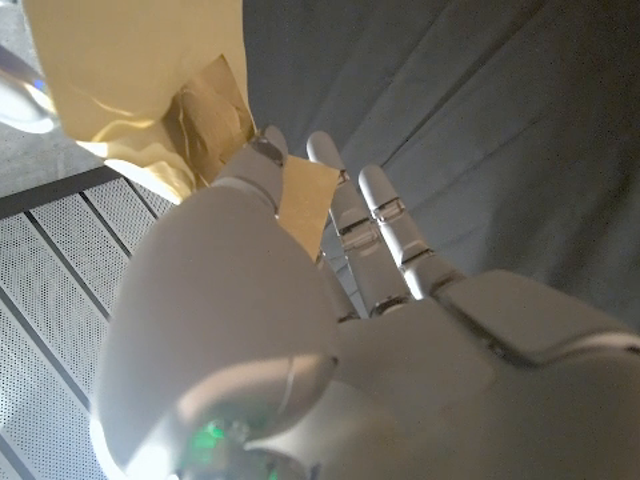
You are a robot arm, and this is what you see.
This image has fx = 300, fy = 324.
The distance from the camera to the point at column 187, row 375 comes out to 4.5 centimetres.
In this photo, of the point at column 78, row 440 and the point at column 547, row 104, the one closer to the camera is the point at column 547, row 104.
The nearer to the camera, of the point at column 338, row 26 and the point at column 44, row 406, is the point at column 338, row 26.
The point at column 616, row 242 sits 46.2 centimetres from the camera.
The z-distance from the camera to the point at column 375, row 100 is 54.5 centimetres.
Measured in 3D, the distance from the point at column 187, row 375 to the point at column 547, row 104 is 55.3 centimetres.
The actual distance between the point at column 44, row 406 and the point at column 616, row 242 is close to 142.0 centimetres.
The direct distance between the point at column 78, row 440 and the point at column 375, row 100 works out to 121.3 centimetres.
